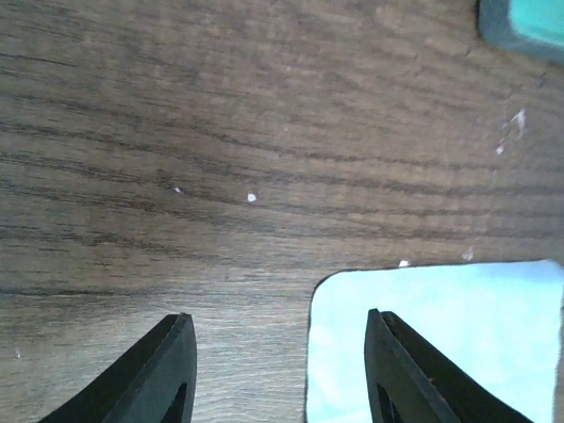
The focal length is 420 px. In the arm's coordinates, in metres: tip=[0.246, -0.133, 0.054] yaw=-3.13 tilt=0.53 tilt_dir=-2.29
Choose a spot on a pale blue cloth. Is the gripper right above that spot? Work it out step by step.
Pale blue cloth: at (491, 314)
Where the gripper would land: (229, 284)
Error right in the image ≈ 0.119 m
Error up in the image ≈ -0.028 m
Image right, in the arm's axes = (cos(yaw), sin(yaw)) = (cos(-3.13), sin(-3.13)) = (-1.000, -0.012)
Image up, in the arm's axes = (-sin(yaw), cos(yaw)) = (0.012, -1.000)
Move = error right · image right + error up · image up = 0.119 · (-1.000, -0.012) + (-0.028) · (0.012, -1.000) = (-0.119, 0.027) m
New position = tip + move = (0.246, -0.133) + (-0.119, 0.027) = (0.127, -0.106) m
Distance to move = √((-0.119)² + 0.027²) = 0.122 m
Lined up (within 0.02 m)? 0.122 ≥ 0.02, so no
